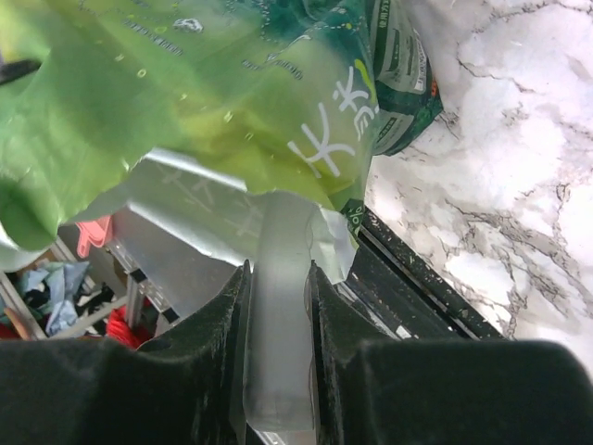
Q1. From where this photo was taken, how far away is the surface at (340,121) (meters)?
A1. 0.150 m

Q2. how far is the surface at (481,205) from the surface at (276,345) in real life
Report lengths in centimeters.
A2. 23.6 cm

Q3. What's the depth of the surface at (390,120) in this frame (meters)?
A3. 0.224 m

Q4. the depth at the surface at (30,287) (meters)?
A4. 1.852 m

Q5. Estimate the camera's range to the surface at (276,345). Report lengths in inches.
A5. 4.4 in

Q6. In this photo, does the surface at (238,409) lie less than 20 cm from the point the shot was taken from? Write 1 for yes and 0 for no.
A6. 1

